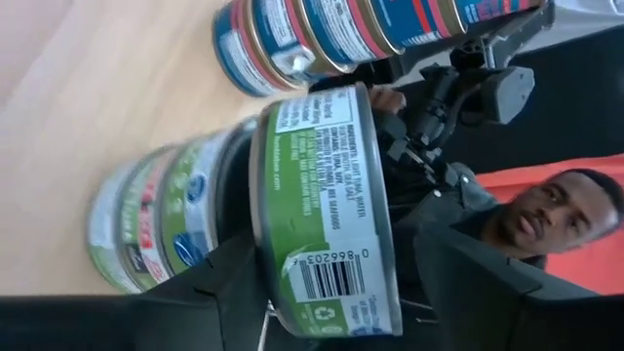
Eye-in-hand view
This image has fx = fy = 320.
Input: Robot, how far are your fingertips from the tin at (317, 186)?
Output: My estimate: 1.3 in.
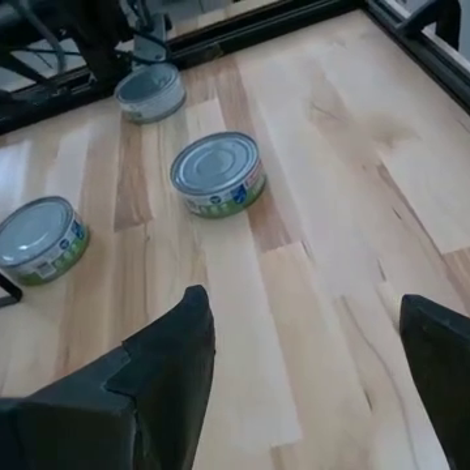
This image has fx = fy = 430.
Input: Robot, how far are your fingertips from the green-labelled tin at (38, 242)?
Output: My estimate: 13.9 in.
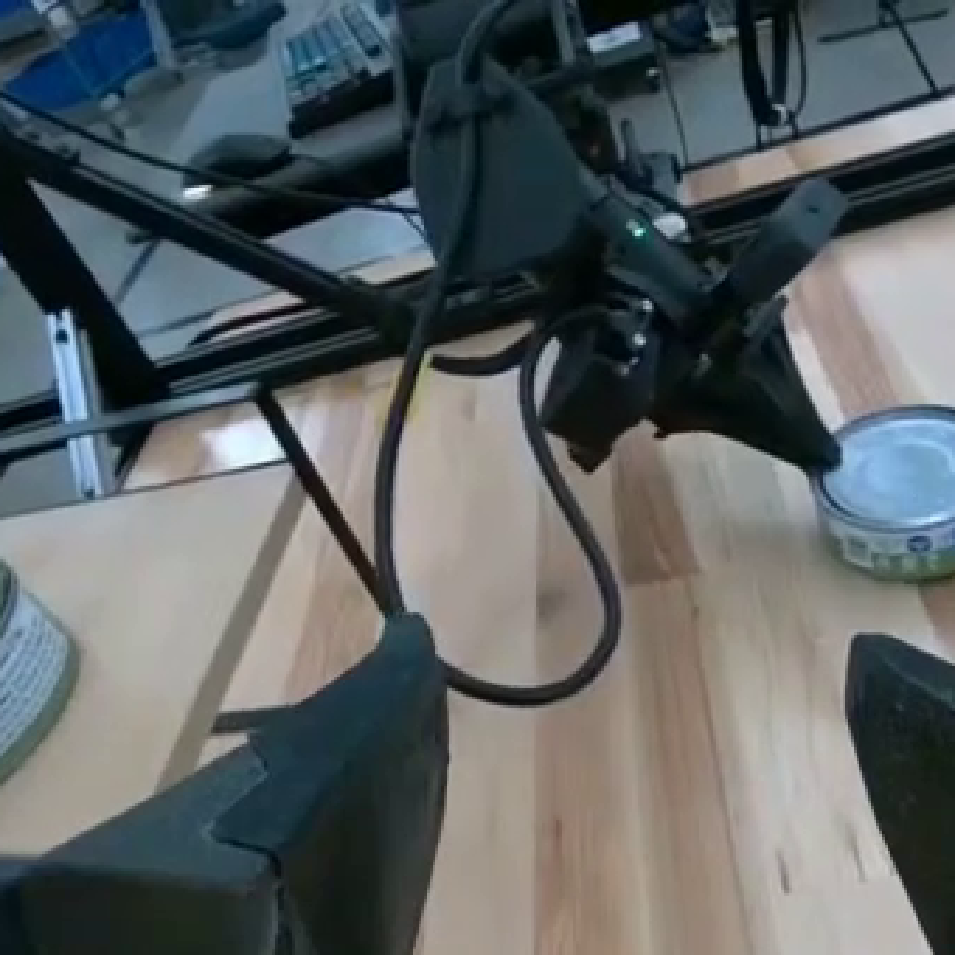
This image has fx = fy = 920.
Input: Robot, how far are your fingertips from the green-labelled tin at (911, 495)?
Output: My estimate: 12.5 in.
